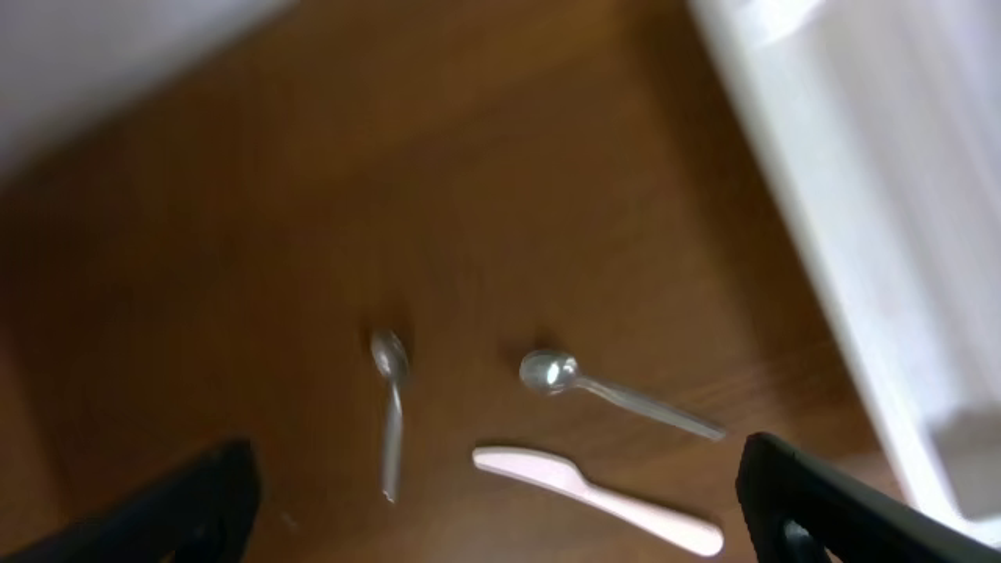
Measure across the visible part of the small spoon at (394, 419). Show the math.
Actual size ≈ 10.9 cm
Endpoints: (387, 333), (399, 474)
Size in the image = √((399 − 387)² + (474 − 333)²) = 142 px
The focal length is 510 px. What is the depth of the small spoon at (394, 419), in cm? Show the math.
Distance = focal length × actual size / size in the image = 510 × 10.9 / 142 = 39.1 cm
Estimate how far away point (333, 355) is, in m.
0.396
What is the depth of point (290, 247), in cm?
40.1
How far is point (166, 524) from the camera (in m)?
0.070
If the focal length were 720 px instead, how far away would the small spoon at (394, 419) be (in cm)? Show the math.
Distance = focal length × actual size / size in the image = 720 × 10.9 / 142 = 55.3 cm
